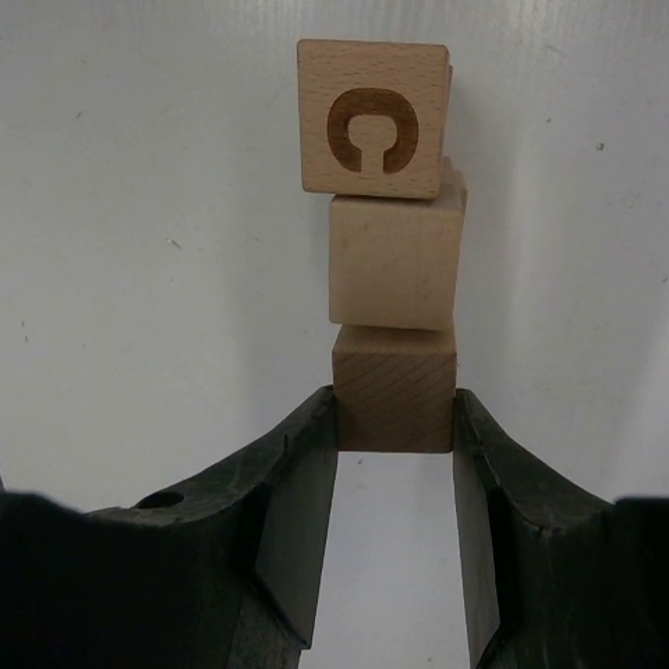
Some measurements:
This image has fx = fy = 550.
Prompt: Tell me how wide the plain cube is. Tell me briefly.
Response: Close to 30 mm.

